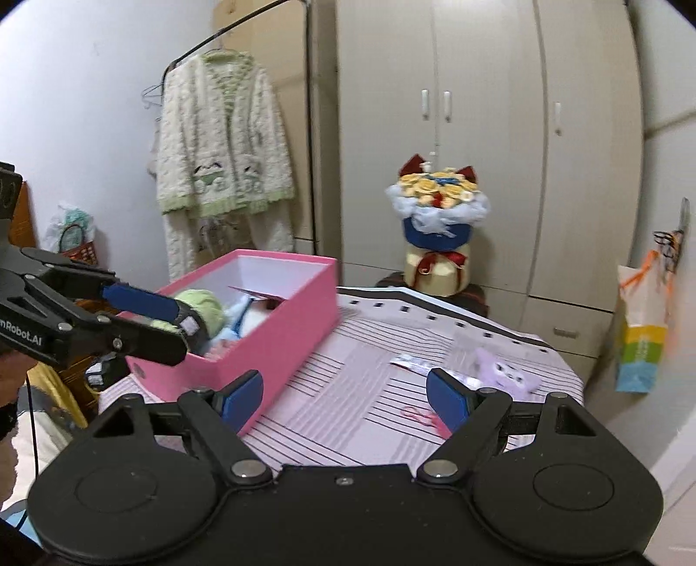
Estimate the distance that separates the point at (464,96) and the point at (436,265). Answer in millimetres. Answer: around 556 mm
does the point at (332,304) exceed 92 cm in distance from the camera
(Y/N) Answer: N
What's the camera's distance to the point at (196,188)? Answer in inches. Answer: around 40.2 in
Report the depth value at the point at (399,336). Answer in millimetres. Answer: around 517 mm
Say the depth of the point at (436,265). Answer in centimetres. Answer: around 88.2 cm
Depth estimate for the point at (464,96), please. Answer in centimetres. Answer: around 81.5 cm
